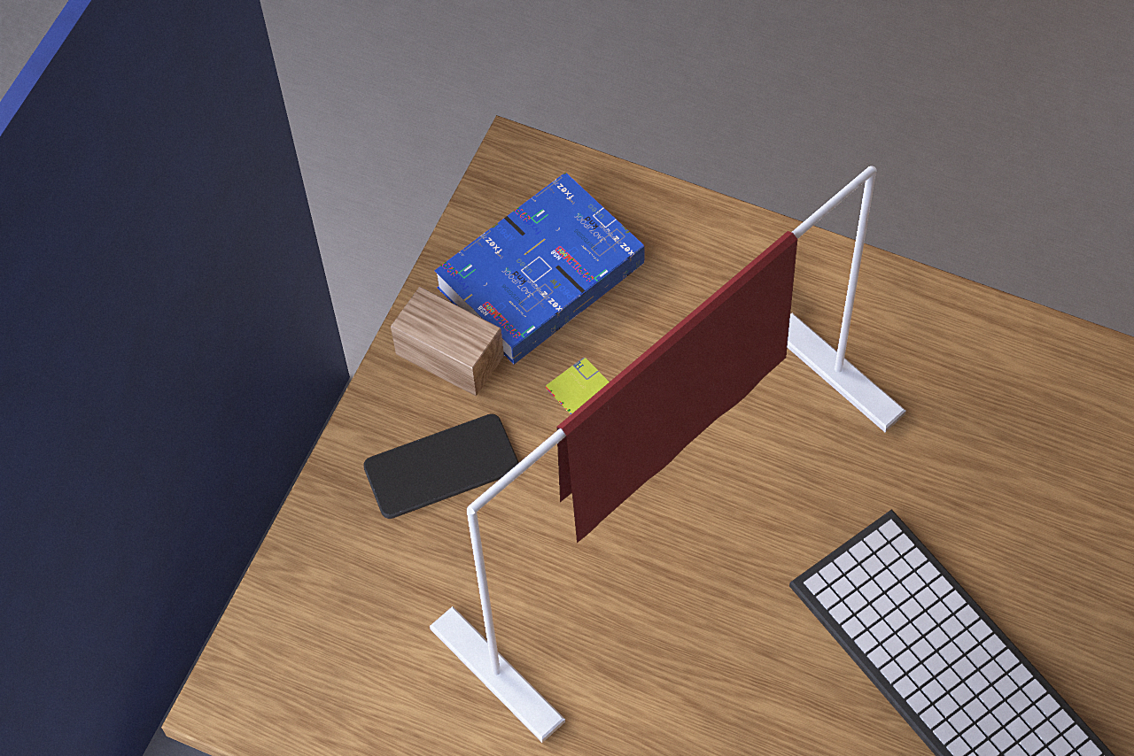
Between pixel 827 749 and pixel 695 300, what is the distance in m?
0.505

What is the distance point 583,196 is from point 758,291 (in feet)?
1.527

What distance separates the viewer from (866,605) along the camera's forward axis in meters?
2.140

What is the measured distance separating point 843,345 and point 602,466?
1.294ft

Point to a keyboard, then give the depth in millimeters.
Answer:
(937, 651), 2116 millimeters

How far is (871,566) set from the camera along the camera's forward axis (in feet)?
7.077

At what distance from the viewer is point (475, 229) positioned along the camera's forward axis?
2.374 meters

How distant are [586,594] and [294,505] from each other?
0.309 meters

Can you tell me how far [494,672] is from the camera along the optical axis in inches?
83.18

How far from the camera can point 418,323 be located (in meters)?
2.250

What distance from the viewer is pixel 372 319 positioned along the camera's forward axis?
329.5 cm

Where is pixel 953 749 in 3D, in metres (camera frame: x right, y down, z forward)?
(0.361, 0.347, 2.066)

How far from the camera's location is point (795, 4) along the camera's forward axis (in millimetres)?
3552

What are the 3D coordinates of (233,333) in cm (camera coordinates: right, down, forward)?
(-41.5, -5.6, 275.1)

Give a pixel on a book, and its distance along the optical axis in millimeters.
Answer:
(541, 266), 2309 millimeters

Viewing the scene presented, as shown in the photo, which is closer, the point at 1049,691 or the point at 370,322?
the point at 1049,691

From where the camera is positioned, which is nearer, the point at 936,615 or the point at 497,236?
the point at 936,615

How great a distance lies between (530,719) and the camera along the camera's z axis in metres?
2.097

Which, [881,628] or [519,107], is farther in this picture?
[519,107]
